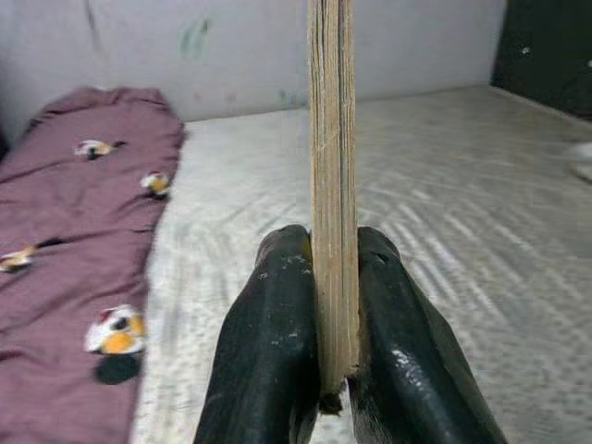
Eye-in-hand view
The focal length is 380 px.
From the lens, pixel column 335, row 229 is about 69 millimeters away.
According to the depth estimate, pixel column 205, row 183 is 933 millimeters from the camera.
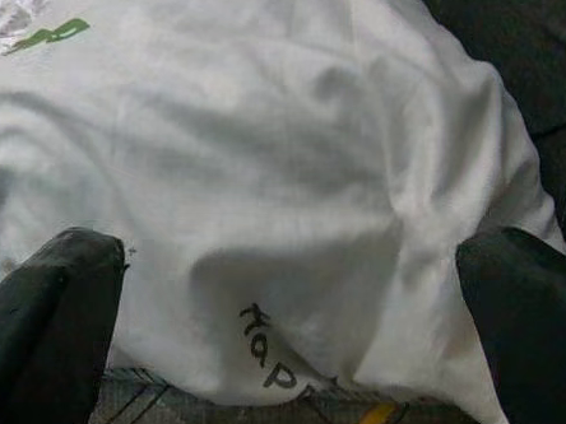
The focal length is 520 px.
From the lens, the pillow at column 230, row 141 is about 226 millimeters away.
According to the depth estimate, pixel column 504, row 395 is 89 millimeters from the camera.
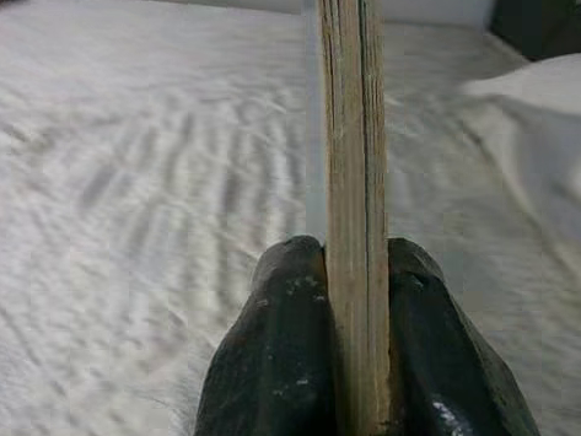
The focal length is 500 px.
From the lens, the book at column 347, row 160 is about 67 millimeters away.
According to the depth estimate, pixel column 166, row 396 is 335 millimeters from the camera.
